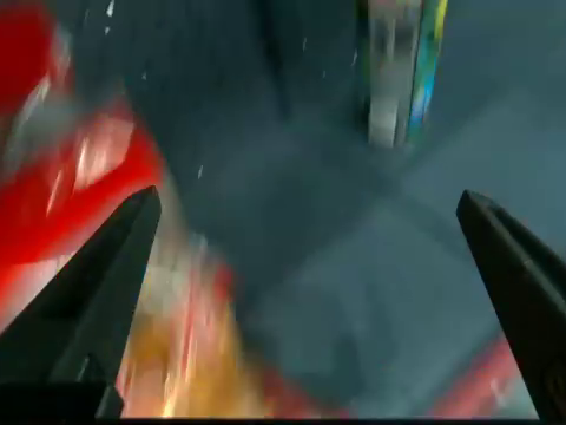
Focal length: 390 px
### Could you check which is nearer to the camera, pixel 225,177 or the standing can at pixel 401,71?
standing can at pixel 401,71

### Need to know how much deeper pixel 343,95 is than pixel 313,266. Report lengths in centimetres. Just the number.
11.5

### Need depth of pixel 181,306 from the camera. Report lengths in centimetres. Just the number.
22.0

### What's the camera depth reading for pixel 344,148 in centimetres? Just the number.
40.2

